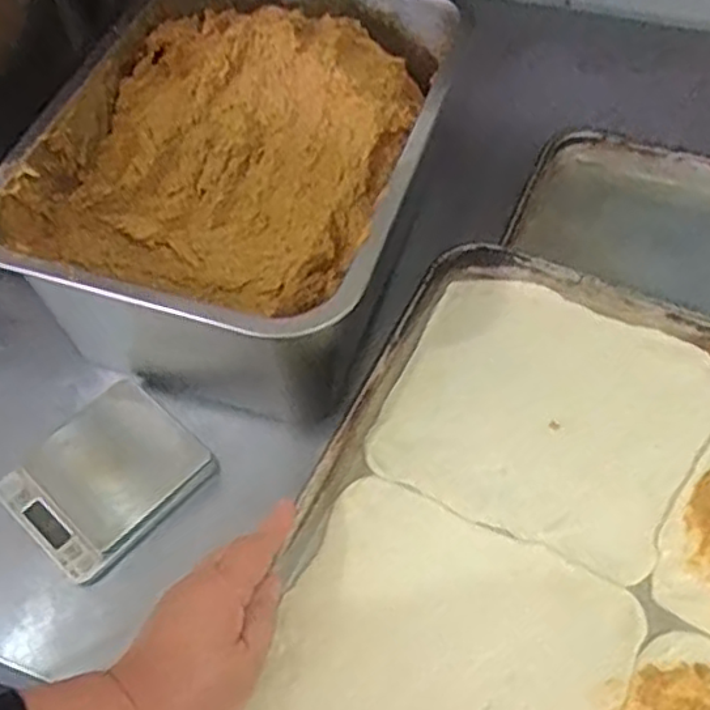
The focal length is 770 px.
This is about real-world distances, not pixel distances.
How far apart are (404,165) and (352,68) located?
14.7 cm

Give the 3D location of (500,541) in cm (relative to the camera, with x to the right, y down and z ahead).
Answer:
(8.7, 11.3, 46.3)

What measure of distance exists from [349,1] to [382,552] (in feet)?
1.50

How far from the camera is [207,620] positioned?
37.7cm

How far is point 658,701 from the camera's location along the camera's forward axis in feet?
1.35

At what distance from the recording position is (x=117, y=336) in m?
0.54

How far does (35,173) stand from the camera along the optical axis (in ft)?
1.69

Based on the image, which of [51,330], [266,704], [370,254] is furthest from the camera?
[51,330]

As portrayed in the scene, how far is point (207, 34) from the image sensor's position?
2.098 ft

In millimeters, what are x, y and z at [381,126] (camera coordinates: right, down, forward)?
(19, -174, 600)

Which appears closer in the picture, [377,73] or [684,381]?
[684,381]

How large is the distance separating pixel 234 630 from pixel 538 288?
1.075 feet

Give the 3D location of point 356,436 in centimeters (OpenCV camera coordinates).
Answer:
(0.1, 5.3, 50.1)

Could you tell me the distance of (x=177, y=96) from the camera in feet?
2.00

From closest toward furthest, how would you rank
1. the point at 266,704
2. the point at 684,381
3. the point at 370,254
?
the point at 266,704 < the point at 370,254 < the point at 684,381

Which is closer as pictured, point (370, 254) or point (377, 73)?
point (370, 254)

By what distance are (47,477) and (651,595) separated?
0.39 meters

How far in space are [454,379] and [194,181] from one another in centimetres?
25.8

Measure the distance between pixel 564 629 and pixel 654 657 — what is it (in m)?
0.05

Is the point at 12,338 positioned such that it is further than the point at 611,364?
Yes

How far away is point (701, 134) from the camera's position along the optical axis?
2.542 feet

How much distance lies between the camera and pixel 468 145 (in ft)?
2.35

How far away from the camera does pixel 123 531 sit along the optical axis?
505 millimetres
